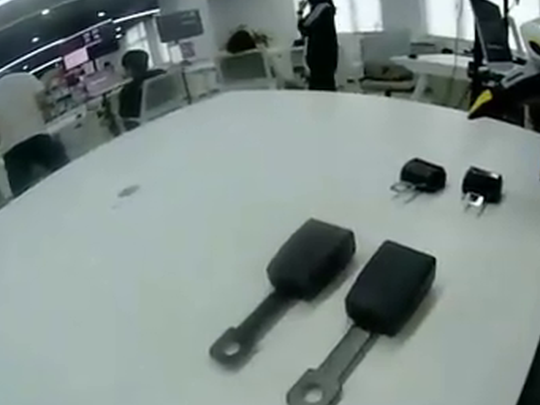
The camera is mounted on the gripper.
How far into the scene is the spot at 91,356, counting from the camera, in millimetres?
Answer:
236 millimetres
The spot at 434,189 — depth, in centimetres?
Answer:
39.1 centimetres
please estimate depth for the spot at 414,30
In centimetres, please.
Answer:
347.8 centimetres
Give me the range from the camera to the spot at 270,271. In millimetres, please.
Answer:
275 millimetres
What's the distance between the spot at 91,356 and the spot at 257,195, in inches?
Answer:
10.7 inches
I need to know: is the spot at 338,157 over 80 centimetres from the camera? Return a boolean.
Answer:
false
